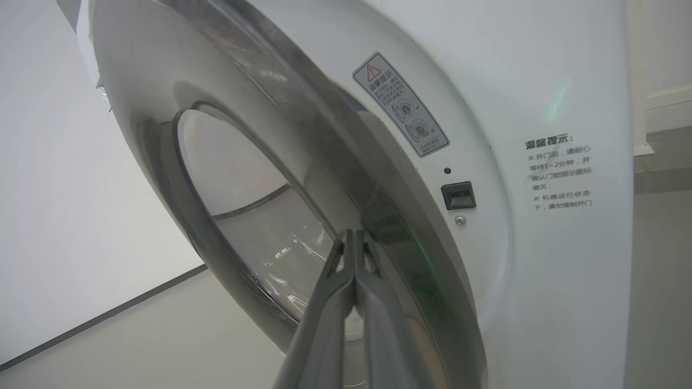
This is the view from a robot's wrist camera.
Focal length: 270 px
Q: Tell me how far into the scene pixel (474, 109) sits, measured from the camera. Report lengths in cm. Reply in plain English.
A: The depth of pixel (474, 109) is 14.2 centimetres.
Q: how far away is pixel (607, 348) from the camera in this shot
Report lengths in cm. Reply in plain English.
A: The camera is separated from pixel (607, 348) by 16.8 centimetres.
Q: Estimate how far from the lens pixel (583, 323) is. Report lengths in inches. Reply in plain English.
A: The camera is separated from pixel (583, 323) by 6.7 inches.
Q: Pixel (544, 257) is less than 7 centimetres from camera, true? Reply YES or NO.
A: NO.
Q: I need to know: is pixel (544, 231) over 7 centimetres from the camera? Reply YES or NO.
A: YES.
